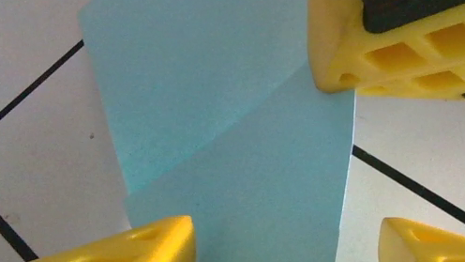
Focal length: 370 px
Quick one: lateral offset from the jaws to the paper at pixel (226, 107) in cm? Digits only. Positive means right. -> -2.4
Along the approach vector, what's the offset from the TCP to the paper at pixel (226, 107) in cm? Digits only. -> 6.7
